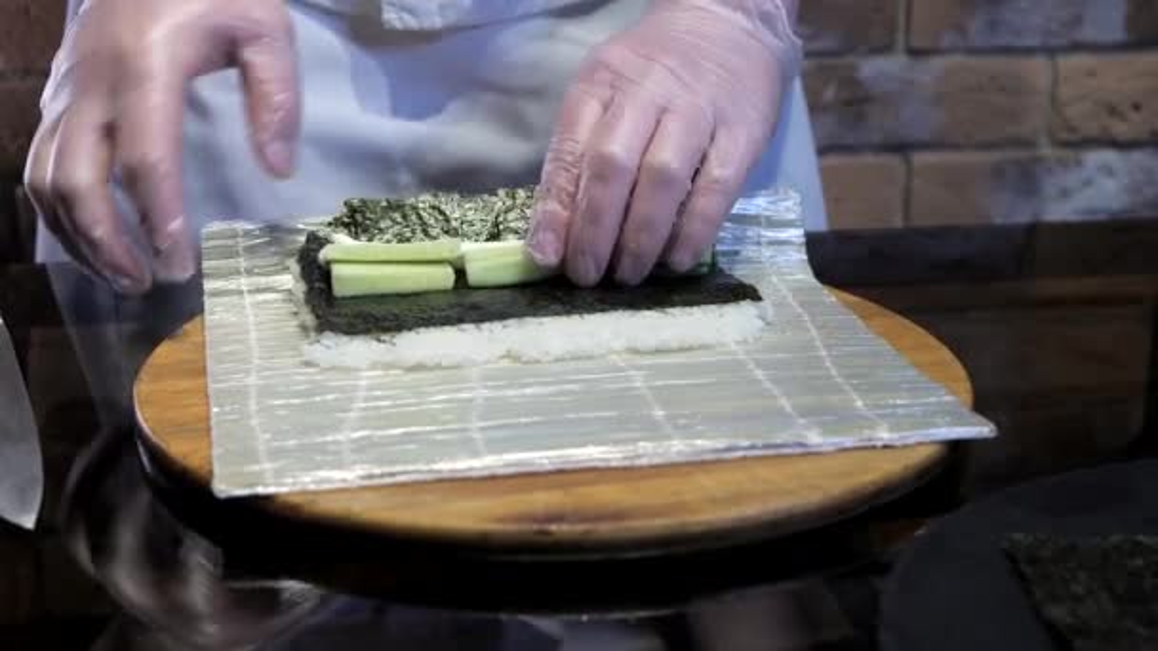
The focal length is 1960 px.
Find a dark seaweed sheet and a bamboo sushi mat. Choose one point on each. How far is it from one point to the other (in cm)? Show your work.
Dark seaweed sheet: at (499, 297), depth ≈ 79.7 cm
Bamboo sushi mat: at (553, 402), depth ≈ 70.3 cm
Offset across the image ≈ 4.5 cm
Depth offset = 79.7 − 70.3 = 9.4 cm
Distance = √(offset across the image² + depth offset²) = √(4.5² + 9.4²) = 10.4 cm
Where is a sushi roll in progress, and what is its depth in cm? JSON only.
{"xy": [488, 292], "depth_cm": 80.7}
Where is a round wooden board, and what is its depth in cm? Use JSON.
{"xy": [570, 492], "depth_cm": 64.4}
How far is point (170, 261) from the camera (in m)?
0.79
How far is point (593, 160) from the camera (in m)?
0.79
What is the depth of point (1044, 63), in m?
1.21
